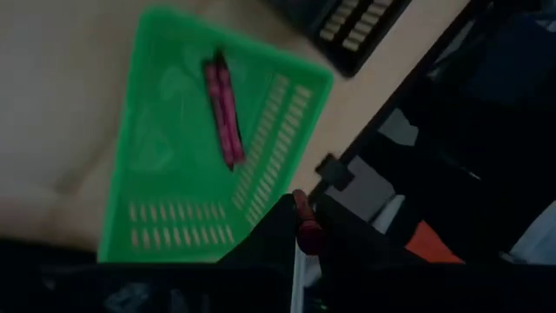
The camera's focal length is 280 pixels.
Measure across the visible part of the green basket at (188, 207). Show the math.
Real size ≈ 11.1 cm
Edges: (120, 132), (296, 164)
Size in the image = √((296 − 120)² + (164 − 132)²) = 179 px
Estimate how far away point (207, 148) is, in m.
0.224
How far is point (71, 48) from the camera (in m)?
0.154
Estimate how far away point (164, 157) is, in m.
0.211
